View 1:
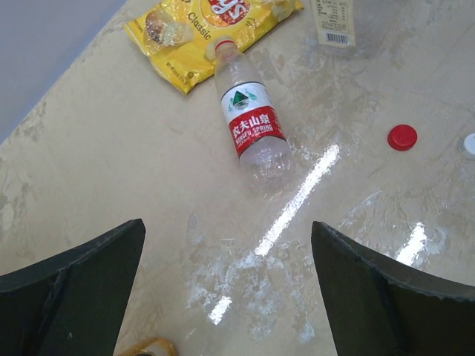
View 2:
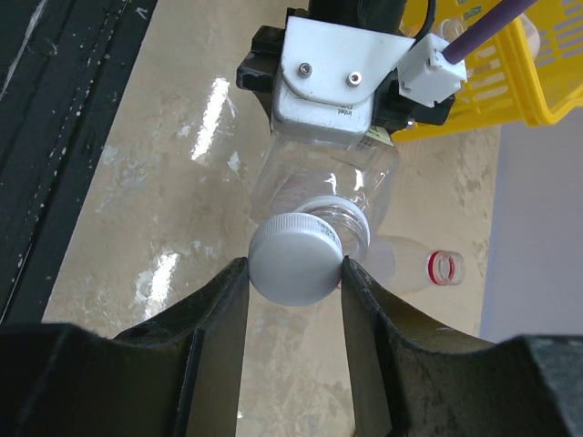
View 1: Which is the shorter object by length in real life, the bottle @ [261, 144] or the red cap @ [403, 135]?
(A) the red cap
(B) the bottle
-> A
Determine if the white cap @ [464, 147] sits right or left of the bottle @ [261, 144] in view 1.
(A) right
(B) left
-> A
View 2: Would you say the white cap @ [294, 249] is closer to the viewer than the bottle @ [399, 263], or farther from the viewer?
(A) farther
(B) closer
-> B
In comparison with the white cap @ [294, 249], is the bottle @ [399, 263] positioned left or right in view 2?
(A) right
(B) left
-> A
